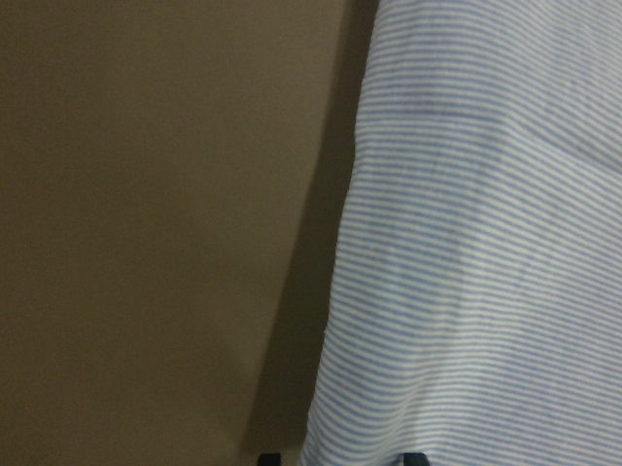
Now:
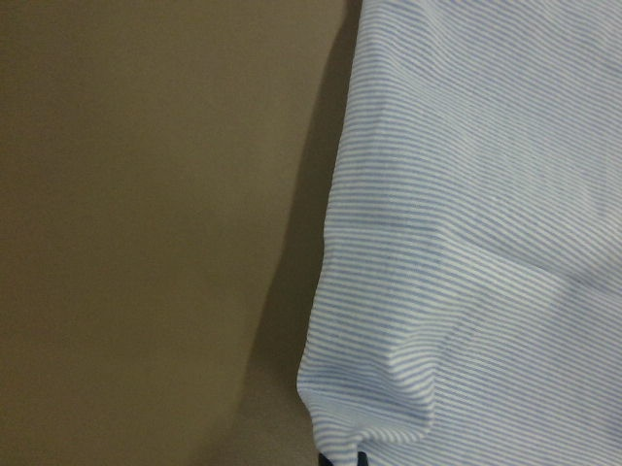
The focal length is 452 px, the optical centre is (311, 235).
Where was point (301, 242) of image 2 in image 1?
[329, 140]
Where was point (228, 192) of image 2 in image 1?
[236, 75]
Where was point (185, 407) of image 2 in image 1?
[190, 345]
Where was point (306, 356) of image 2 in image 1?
[341, 276]
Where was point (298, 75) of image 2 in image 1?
out of view
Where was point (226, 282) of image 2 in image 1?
[237, 190]
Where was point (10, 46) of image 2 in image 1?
out of view
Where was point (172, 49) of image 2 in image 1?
out of view
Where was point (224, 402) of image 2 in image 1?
[239, 339]
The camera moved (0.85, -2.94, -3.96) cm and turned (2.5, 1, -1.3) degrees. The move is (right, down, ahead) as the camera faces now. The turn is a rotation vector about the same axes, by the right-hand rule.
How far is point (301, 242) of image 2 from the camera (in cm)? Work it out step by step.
Same point in image 1: (329, 140)
Lens distortion: small
Corrected for the turn = (329, 140) rotated by (-2.5, -1, 1.3) degrees = (323, 161)
Parallax in y = 161 − 242 = -81 px
Pixels from centre = 161 − 235 = -74 px
Depth = (focal length × move down − pixels from centre × move ahead) / parallax = (452 × (-2.94) − (-74) × (-3.96)) / (-81) = (-1328.88 − 293.04) / (-81) = -1621.92 / (-81) = 20.0 cm
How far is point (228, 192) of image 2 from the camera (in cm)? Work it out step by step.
Same point in image 1: (236, 75)
Lens distortion: small
Corrected for the turn = (236, 75) rotated by (-2.5, -1, 1.3) degrees = (232, 95)
Parallax in y = 95 − 192 = -97 px
Pixels from centre = 95 − 235 = -140 px
Depth = (focal length × move down − pixels from centre × move ahead) / parallax = (452 × (-2.94) − (-140) × (-3.96)) / (-97) = (-1328.88 − 554.4) / (-97) = -1883.28 / (-97) = 19.4 cm
